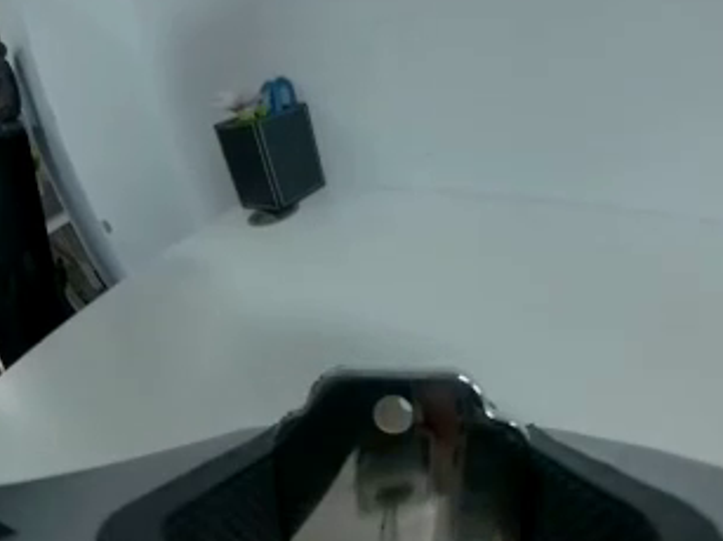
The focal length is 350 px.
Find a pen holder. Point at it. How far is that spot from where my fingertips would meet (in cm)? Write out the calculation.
Where the fingertips would meet: pixel (378, 425), depth ≈ 10.7 cm
Pen holder: pixel (272, 156), depth ≈ 39.4 cm
Ahead = object depth − fingertip depth = 39.4 − 10.7 = 28.7 cm
Right of the fingertips ≈ -14.4 cm
Down from the fingertips ≈ -17.2 cm
Distance = √(ahead² + right² + down²) = √(28.7² + (-14.4)² + (-17.2)²) = 36.4 cm
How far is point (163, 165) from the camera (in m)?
0.621
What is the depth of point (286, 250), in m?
0.357
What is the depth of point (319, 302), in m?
0.286
